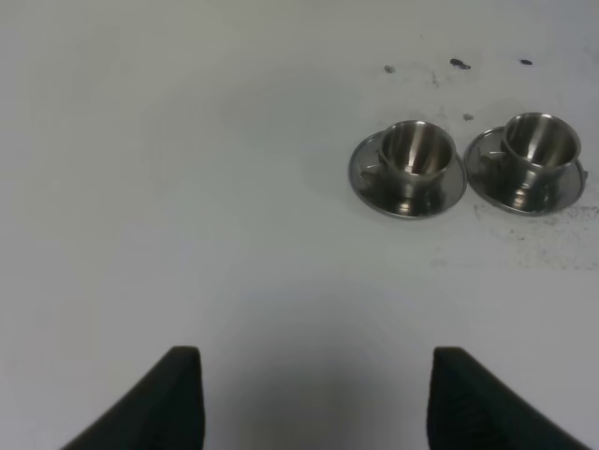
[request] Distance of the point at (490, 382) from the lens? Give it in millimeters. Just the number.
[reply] 101
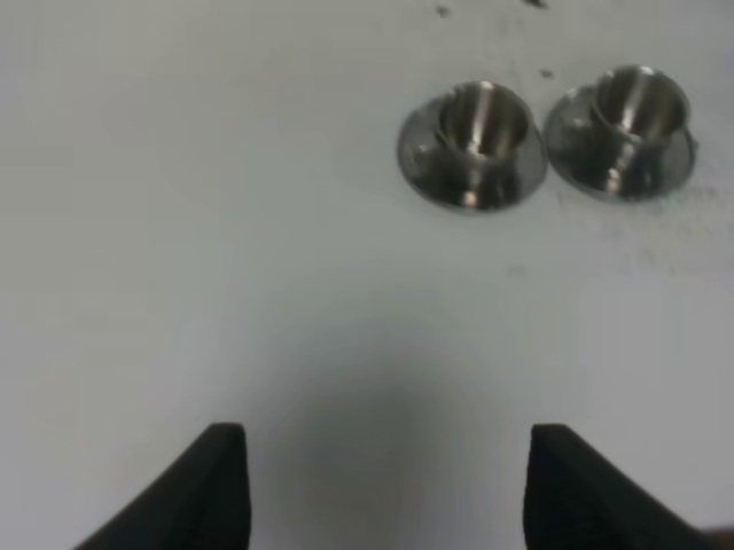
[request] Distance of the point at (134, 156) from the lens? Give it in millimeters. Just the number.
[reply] 439
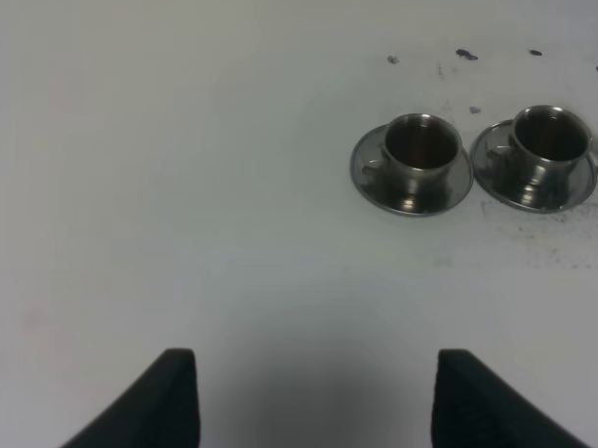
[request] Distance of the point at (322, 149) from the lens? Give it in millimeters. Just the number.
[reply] 480
